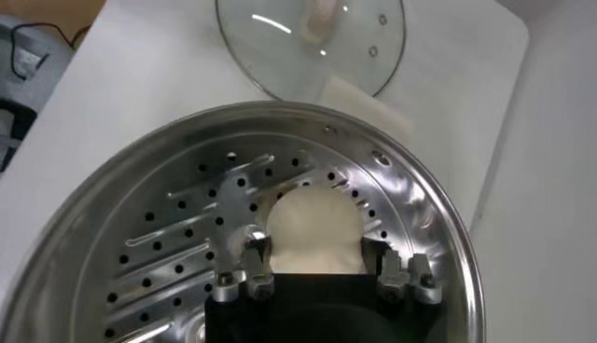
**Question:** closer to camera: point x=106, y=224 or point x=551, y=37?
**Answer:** Looking at point x=106, y=224 and point x=551, y=37, what sits nearer the lens is point x=106, y=224.

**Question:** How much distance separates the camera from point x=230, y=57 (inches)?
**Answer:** The image puts point x=230, y=57 at a depth of 16.3 inches.

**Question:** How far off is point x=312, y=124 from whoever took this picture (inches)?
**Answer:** Looking through the camera, point x=312, y=124 is about 9.1 inches away.

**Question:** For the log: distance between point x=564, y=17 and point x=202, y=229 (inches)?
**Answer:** Between point x=564, y=17 and point x=202, y=229, the distance is 25.9 inches.

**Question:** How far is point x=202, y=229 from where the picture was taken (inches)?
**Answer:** The camera depth at point x=202, y=229 is 9.8 inches.

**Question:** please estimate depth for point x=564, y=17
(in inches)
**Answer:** Seen from the camera, point x=564, y=17 lies at a depth of 20.2 inches.

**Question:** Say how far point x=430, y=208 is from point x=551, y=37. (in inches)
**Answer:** Point x=551, y=37 lies at a distance from point x=430, y=208 of about 19.2 inches.

